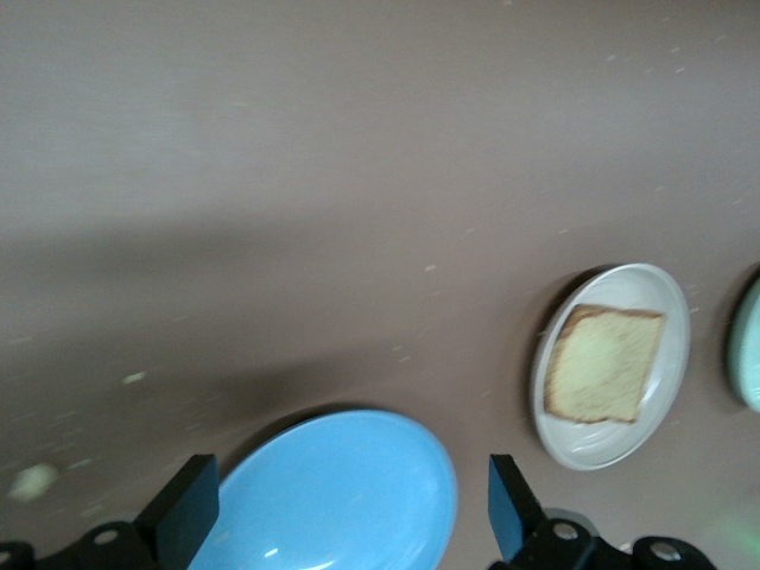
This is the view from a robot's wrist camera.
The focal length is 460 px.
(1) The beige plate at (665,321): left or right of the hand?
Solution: right
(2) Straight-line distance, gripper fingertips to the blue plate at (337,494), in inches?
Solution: 7.9 inches
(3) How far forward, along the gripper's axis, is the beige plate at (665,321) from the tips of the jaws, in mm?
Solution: 300 millimeters
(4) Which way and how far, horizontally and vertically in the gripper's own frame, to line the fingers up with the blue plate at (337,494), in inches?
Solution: left by 1.0 inches / down by 4.2 inches
